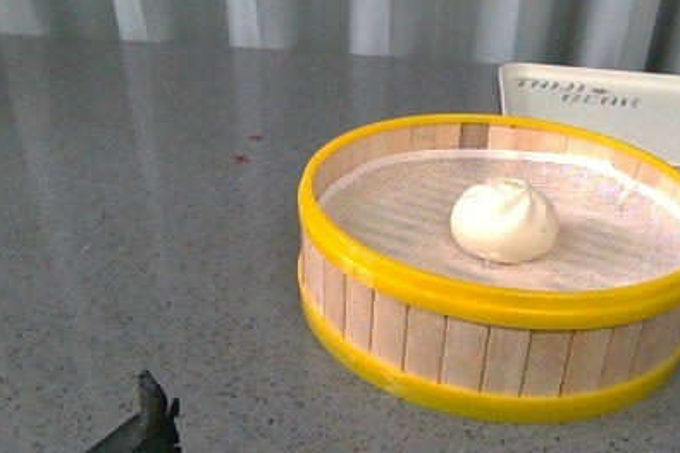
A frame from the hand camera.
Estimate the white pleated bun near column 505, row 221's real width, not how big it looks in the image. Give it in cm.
roughly 5.7 cm

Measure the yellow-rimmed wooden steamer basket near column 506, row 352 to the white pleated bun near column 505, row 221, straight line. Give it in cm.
roughly 9.3 cm

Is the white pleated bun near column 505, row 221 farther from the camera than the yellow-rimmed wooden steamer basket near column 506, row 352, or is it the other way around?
the white pleated bun

